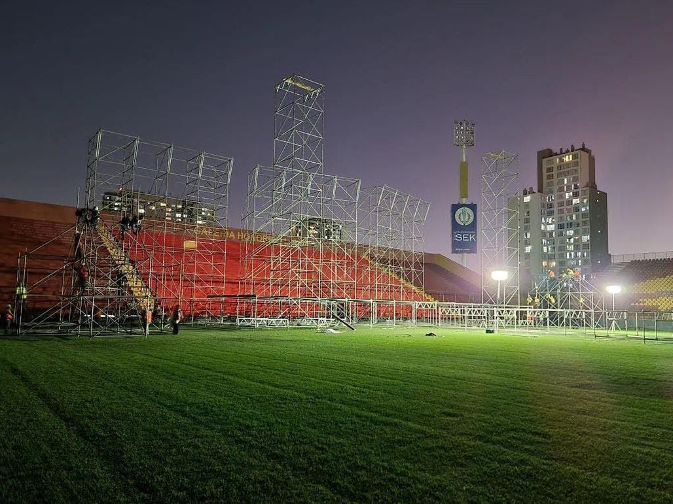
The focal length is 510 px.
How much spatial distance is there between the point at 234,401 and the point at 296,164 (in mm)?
22831

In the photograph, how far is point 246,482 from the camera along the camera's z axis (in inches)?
124

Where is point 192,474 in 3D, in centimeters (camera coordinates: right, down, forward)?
(-93, 144, 328)

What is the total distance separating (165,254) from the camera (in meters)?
28.6

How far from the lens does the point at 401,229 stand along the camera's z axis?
35.0m

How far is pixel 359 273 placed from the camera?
37.2 m

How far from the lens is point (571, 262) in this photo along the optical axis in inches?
2888

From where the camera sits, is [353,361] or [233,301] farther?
[233,301]

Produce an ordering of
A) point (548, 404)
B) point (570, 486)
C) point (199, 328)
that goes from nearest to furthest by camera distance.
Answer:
point (570, 486) < point (548, 404) < point (199, 328)

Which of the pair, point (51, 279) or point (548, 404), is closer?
point (548, 404)

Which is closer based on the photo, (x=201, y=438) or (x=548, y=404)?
(x=201, y=438)

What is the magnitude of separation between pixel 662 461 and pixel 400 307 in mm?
31807

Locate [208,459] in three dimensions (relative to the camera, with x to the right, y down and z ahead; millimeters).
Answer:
(-903, 1469, 3572)

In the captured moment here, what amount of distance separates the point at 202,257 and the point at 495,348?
20.3 metres

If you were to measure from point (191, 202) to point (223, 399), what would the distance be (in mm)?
29044

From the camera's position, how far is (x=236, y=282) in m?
30.2

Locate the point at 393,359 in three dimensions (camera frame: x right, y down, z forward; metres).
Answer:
(1.12, 2.13, 10.00)

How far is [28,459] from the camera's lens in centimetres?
352

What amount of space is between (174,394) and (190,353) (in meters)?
4.68

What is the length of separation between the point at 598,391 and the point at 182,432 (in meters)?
5.24

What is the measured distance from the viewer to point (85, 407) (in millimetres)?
5143

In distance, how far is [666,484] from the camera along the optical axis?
10.6 feet

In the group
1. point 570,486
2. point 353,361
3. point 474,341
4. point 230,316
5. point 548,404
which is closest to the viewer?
point 570,486
